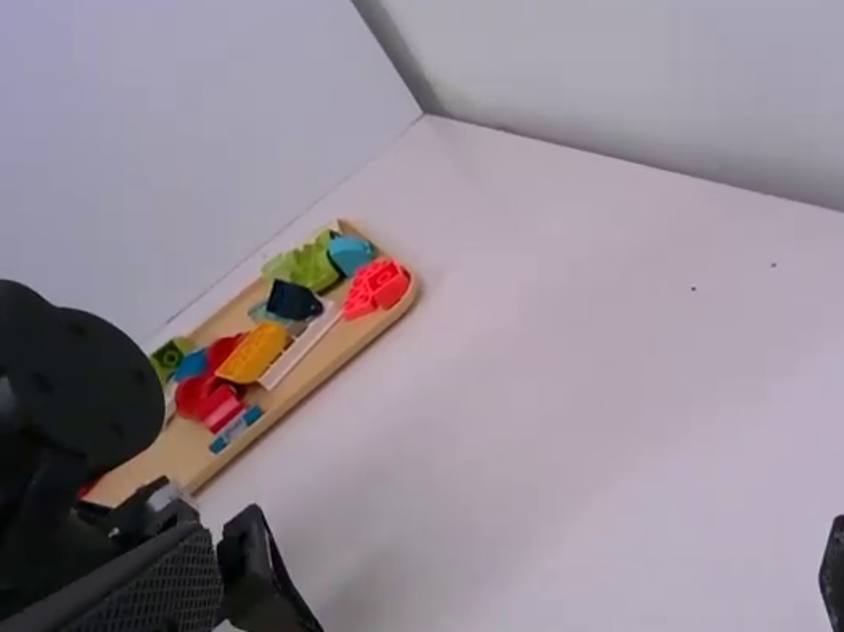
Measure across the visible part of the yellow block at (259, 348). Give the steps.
Physical size ≈ 6.3 cm
Opposite edges: (231, 381), (281, 324)
Size in the image = √((281 - 231)² + (381 - 324)²) = 76 px
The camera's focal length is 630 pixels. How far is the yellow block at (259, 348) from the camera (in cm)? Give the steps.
Distance = focal length × physical size / size in the image = 630 × 6.3 / 76 = 52.2 cm
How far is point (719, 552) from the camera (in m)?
0.271
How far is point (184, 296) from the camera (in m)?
0.796
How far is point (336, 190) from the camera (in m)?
0.848
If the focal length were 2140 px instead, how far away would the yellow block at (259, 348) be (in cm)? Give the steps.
Distance = focal length × physical size / size in the image = 2140 × 6.3 / 76 = 177.4 cm
